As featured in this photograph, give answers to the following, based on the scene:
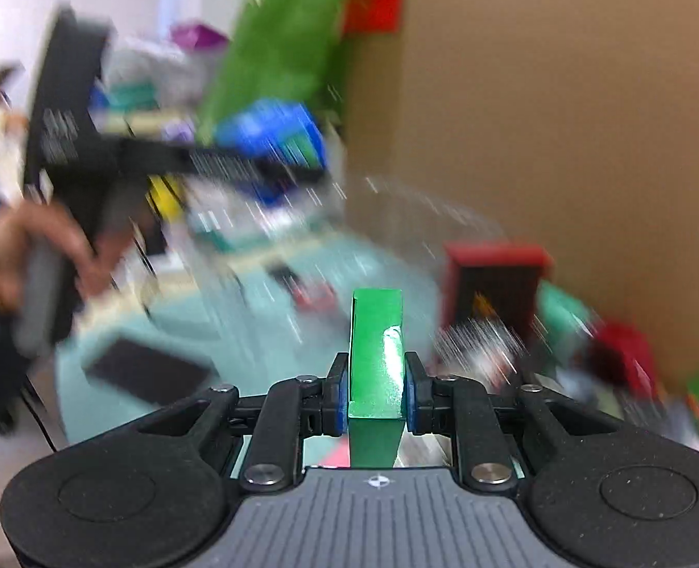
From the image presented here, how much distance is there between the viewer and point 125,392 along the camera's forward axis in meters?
0.324

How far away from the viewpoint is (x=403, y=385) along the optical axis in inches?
4.88

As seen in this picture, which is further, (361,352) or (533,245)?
(533,245)

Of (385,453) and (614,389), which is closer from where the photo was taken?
(385,453)

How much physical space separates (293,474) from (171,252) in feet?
1.900

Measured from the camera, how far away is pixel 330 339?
1.329 ft

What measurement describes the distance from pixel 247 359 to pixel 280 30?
1.358 feet

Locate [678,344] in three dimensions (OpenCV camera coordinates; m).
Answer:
(0.330, 0.066, 0.288)

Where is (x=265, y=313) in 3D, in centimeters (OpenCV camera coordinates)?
(-9.7, 3.4, 44.5)

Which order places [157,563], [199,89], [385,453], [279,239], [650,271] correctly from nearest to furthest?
1. [157,563]
2. [385,453]
3. [650,271]
4. [279,239]
5. [199,89]

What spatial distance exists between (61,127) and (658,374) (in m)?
0.532

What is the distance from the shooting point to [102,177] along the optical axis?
0.172 m

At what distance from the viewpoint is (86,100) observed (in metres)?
0.148

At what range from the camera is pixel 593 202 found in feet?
1.086

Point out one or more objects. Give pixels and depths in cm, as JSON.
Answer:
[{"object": "red box", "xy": [497, 286], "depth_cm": 34.1}, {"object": "green box", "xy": [376, 363], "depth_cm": 13.1}, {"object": "teal tablecloth", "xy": [275, 363], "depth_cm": 37.4}]

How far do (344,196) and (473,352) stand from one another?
40.6cm

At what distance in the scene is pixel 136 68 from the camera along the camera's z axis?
84.5 cm

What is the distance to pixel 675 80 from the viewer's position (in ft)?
0.709
